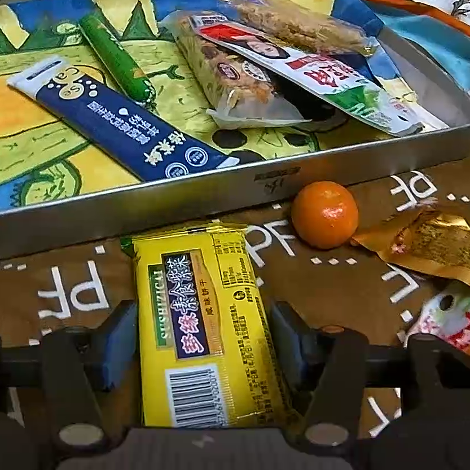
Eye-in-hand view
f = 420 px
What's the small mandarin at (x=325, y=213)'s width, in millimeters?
About 34 mm.
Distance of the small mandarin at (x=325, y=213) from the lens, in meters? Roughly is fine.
I'd say 0.20 m.
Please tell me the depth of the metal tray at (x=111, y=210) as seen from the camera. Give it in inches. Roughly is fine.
About 7 in from the camera.
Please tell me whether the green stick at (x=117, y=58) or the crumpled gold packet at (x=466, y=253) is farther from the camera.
The green stick sits farther back.
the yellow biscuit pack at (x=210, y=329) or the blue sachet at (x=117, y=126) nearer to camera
The yellow biscuit pack, I think.
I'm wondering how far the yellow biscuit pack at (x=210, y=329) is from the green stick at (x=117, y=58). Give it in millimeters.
Just about 204 mm.
